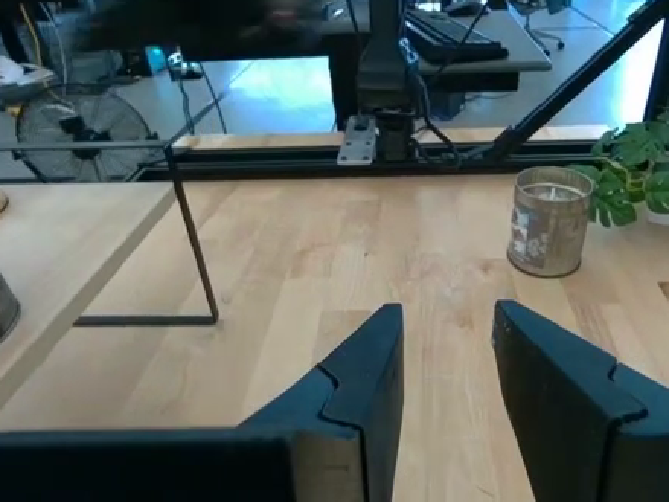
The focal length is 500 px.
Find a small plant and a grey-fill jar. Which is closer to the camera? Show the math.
Small plant: at (665, 154), depth: about 53.8 cm
Grey-fill jar: at (547, 223), depth: about 47.2 cm
Compare the depths: 47.2 < 53.8
Answer: grey-fill jar
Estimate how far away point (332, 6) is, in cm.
102.9
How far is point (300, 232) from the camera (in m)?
0.590
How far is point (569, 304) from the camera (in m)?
0.467
